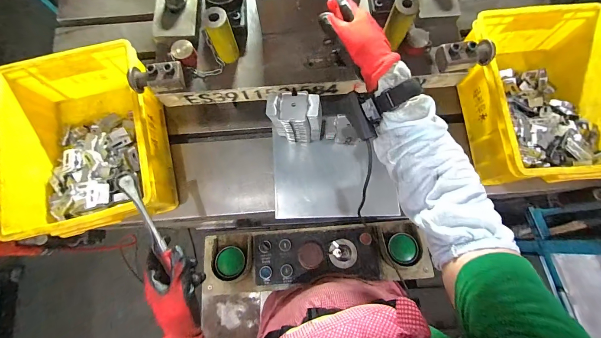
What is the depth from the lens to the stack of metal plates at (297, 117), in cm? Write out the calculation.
Opposite edges: (266, 115), (322, 115)
True span across the line of sight ≈ 11.0 cm
Span in the image = 322 - 266 = 56 px
Focal length ≈ 280 px
Depth = focal length · true span / span in the image = 280 · 11.0 / 56 = 55.0 cm
